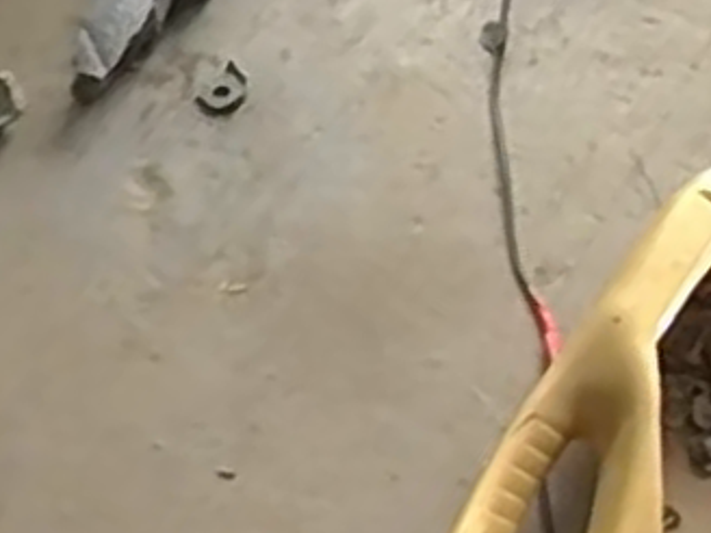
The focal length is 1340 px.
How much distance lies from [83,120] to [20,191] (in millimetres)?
63

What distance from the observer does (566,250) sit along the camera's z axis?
2.706 ft

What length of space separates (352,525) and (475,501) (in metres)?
0.108

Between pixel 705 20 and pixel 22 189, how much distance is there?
1.540 ft

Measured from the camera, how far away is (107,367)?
81.6 cm

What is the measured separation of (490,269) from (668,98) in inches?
6.96

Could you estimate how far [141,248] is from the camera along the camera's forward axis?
85.4 cm

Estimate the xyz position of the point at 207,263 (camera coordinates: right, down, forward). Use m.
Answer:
(-0.091, -0.003, 0.845)

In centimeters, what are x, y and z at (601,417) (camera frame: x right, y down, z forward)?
(12.3, 7.5, 67.0)

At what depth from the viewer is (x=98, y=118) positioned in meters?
0.903

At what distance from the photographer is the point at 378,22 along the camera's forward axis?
0.922 m

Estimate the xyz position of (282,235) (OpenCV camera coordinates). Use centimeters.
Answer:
(-4.5, -2.0, 84.8)

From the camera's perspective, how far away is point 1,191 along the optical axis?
88.9cm

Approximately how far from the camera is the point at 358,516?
2.468ft

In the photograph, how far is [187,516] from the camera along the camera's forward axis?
0.764 meters

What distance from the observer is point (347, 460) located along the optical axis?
2.528ft

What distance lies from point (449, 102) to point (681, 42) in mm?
166

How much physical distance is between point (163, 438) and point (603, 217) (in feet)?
0.975
